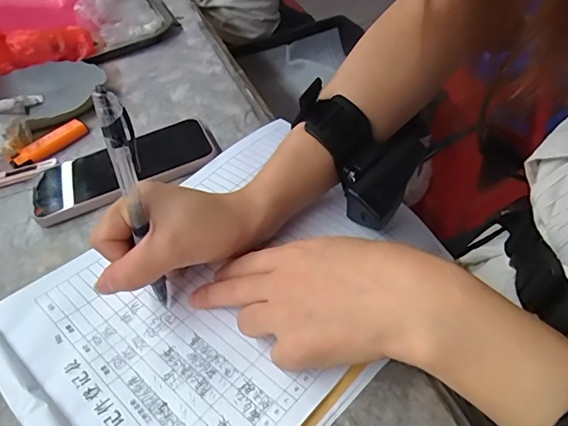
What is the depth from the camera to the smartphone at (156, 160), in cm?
42.1
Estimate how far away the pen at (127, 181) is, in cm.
26.8
